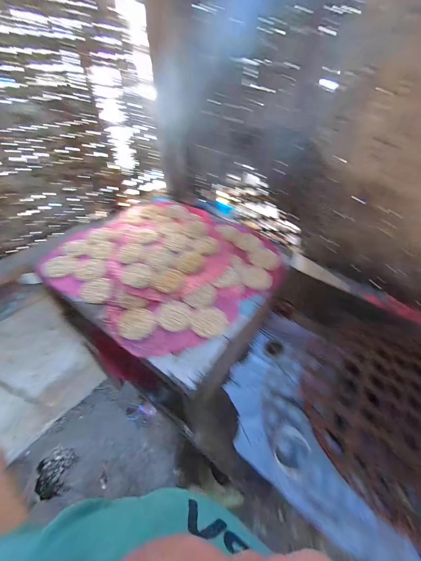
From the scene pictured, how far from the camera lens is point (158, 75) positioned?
870 mm

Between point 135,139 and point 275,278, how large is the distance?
2.748ft

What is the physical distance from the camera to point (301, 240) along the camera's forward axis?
0.886 metres

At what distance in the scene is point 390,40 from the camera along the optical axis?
535 mm

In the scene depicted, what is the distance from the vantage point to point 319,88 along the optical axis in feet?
2.152

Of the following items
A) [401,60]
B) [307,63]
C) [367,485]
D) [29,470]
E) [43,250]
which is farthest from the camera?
[29,470]

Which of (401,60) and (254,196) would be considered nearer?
(401,60)

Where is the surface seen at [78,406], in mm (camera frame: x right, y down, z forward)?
(-719, 689, 1273)

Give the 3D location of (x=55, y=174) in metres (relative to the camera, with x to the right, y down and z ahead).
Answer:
(-0.566, -0.385, 0.849)

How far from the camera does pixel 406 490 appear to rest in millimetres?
371

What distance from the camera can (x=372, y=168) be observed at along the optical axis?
653 millimetres

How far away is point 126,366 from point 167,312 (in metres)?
0.989

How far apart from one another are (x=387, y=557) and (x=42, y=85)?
4.673ft

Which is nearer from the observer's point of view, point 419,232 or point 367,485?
point 367,485

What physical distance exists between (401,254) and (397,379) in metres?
0.440

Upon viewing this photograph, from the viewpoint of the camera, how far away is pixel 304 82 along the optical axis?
67.2cm

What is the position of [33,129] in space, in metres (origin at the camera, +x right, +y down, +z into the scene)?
(-0.563, -0.481, 0.741)

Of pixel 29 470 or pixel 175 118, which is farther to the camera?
pixel 29 470

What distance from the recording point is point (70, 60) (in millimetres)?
723

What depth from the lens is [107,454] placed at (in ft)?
3.846

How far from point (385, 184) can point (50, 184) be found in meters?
1.096

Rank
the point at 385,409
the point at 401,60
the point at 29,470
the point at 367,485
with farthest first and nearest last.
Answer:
1. the point at 29,470
2. the point at 401,60
3. the point at 385,409
4. the point at 367,485

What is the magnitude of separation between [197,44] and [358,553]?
1.391 meters
